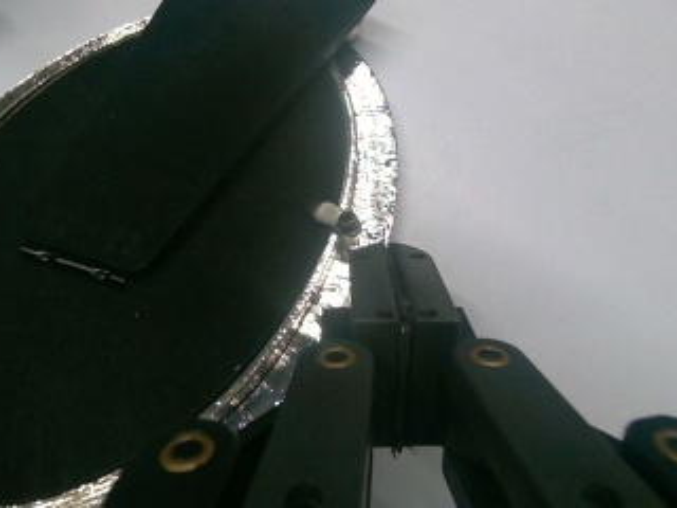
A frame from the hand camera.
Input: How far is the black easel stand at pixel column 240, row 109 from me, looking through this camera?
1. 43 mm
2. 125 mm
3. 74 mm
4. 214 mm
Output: 2.
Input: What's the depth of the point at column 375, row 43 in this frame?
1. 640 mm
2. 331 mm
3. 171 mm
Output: 3.
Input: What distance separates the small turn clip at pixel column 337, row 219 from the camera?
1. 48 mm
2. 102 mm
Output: 2.
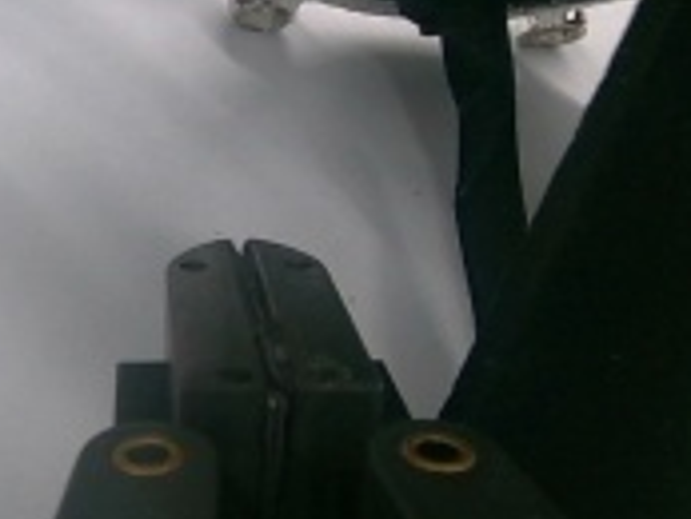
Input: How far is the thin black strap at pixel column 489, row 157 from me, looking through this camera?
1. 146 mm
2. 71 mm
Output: 1.
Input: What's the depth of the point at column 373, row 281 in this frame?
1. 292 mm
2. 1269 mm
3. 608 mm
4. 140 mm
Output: 4.
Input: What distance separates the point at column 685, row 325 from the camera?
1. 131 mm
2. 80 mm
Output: 2.
